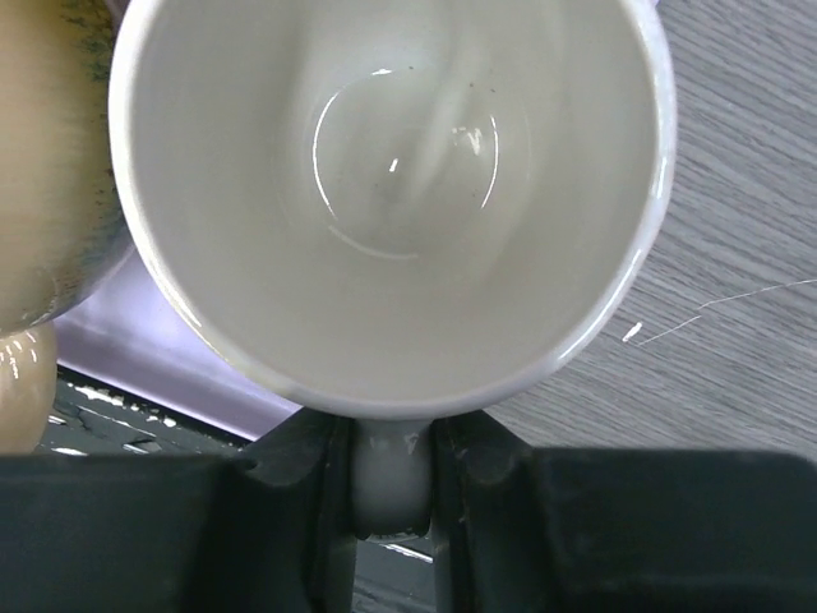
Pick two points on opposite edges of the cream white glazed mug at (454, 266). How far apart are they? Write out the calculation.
Actual size ≈ 7.6 cm
Endpoints: (147, 266), (640, 266)
Apparent size = 640 − 147 = 493 px
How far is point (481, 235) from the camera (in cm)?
12.5
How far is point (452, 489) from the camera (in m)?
0.08
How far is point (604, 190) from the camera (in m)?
0.09
